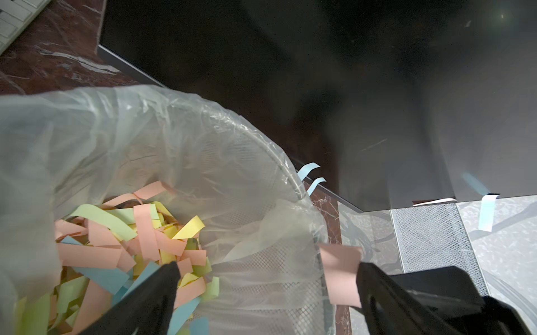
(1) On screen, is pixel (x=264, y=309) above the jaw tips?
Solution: No.
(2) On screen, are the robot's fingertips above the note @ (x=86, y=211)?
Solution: No.
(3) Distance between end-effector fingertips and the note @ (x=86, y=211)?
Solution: My estimate: 211 millimetres.
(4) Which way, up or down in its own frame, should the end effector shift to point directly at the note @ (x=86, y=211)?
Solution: Shift down.
